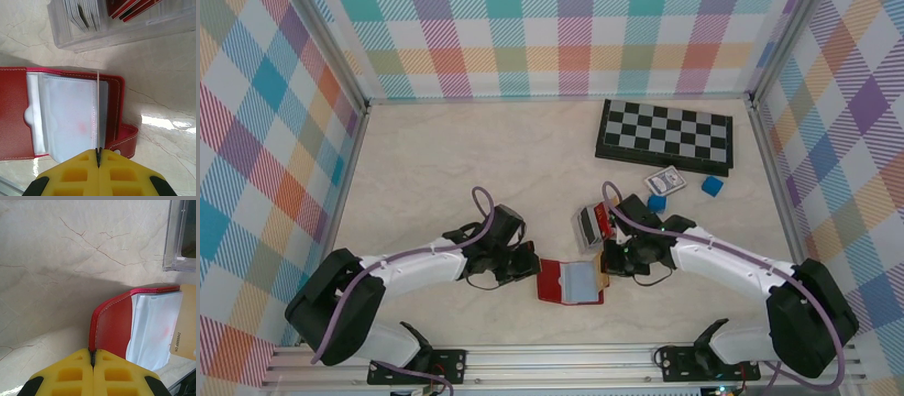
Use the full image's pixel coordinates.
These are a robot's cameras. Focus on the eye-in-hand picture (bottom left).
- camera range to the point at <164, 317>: 165 millimeters.
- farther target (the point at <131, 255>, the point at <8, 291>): The point at <131, 255>.
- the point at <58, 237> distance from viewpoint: 90 millimeters.
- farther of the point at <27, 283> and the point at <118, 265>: The point at <118, 265>.
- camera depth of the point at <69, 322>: 113 millimeters.
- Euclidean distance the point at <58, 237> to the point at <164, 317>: 129 millimeters.
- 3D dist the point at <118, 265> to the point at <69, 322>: 56 millimeters.
